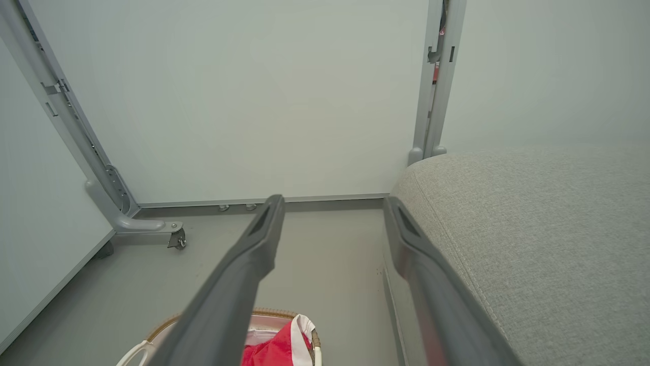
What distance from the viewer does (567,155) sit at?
387 mm

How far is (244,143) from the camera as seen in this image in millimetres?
740

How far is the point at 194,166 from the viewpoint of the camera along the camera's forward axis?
785mm

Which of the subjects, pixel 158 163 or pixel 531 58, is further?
pixel 158 163

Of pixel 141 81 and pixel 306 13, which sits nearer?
pixel 306 13

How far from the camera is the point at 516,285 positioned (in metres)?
0.23

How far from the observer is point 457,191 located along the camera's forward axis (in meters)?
0.36

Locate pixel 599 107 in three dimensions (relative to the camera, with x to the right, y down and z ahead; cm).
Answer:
(75.0, -20.6, 64.4)

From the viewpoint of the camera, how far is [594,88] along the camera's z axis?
621 mm

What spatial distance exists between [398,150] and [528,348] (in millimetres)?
596

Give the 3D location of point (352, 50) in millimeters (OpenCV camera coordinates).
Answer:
(67, -323, 609)

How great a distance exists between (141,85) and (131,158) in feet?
0.82

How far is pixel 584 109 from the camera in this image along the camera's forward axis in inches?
25.62

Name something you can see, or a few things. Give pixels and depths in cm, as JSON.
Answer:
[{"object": "clothing", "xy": [274, 351], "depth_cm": 37.0}, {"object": "seat", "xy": [533, 234], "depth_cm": 26.5}]

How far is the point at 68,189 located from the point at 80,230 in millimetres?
116

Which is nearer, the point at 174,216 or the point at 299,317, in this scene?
the point at 299,317

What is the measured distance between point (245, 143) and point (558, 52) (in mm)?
852

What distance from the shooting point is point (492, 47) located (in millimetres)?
590
